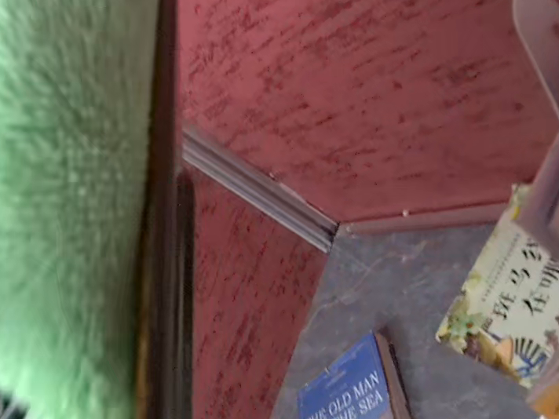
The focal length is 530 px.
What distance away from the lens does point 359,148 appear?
26.50 inches

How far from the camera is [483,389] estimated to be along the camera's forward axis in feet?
1.779

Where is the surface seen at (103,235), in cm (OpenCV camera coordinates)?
(-2.6, 0.3, 7.4)

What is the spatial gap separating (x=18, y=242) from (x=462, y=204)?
0.676m

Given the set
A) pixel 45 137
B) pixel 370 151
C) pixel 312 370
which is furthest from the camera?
pixel 312 370

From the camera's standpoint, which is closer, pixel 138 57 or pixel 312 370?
pixel 138 57

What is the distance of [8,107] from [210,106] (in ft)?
2.078

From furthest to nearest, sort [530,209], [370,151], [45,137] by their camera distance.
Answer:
[370,151] > [530,209] > [45,137]

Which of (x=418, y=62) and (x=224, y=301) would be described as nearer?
(x=418, y=62)

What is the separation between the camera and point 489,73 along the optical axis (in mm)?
505

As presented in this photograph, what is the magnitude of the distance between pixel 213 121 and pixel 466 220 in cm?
32.4

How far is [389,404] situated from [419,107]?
279mm

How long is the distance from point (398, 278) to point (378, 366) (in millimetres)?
122

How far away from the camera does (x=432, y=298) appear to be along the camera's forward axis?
2.109 ft

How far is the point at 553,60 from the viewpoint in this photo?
34.7 centimetres

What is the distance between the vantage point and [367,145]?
2.157 feet

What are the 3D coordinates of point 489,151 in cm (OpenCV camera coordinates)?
(19.6, -4.9, 60.0)

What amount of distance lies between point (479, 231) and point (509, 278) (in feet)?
0.252

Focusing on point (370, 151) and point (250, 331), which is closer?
point (370, 151)

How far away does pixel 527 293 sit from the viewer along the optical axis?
1.829 feet

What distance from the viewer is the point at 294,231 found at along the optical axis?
0.862m

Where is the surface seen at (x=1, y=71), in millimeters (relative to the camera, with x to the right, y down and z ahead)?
(-41, -19, 72)

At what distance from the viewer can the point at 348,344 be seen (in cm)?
70.0
